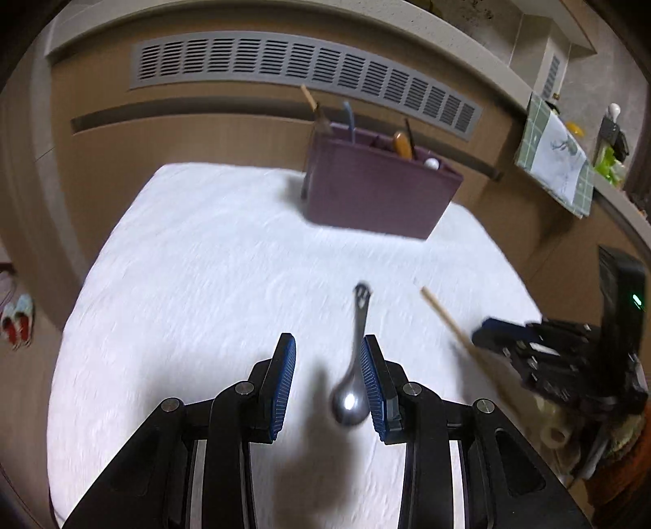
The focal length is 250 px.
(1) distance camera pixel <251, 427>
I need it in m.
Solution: 0.066 meters
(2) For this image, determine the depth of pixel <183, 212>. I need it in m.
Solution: 0.250 meters
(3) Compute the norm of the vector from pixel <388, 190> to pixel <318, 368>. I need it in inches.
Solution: 8.0 inches
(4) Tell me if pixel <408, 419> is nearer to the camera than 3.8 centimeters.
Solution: no
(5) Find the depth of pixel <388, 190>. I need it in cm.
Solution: 26.6 centimeters
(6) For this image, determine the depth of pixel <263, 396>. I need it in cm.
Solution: 7.5 centimeters
